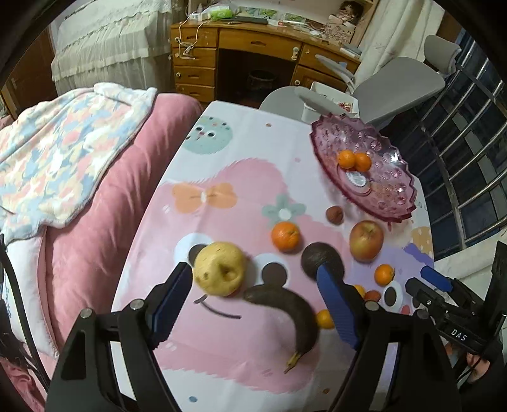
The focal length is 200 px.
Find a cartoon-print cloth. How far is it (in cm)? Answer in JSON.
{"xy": [245, 170], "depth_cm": 34.9}
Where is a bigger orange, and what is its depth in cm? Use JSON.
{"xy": [285, 235], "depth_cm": 27.2}
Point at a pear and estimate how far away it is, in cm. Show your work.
Position in the image: (221, 263)
Opposite edges: (194, 264), (244, 273)
Apparent size = √((244 - 194)² + (273 - 264)²) = 51 px
True size ≈ 6.3 cm
Depth = focal length · true size / apparent size = 200 · 6.3 / 51 = 24.7 cm
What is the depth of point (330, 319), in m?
0.238
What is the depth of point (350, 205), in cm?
35.2
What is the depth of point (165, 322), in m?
0.072
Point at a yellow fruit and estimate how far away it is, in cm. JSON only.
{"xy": [324, 321], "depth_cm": 23.9}
